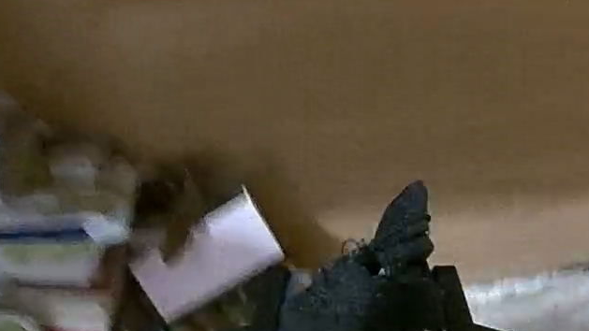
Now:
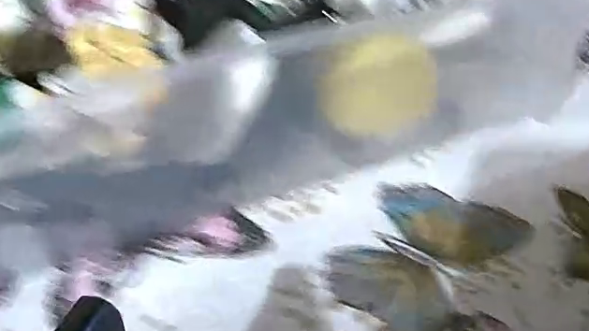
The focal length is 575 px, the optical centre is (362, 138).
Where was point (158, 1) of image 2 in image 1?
out of view
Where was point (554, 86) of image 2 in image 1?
out of view
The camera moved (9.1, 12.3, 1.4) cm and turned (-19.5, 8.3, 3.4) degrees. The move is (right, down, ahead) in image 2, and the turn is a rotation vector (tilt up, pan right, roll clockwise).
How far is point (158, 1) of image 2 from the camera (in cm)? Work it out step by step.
In image 1: out of view, so can't triangulate
Depth by eye: about 18.4 cm
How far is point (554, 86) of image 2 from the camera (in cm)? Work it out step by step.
In image 1: out of view, so can't triangulate
Depth by eye: about 24.5 cm
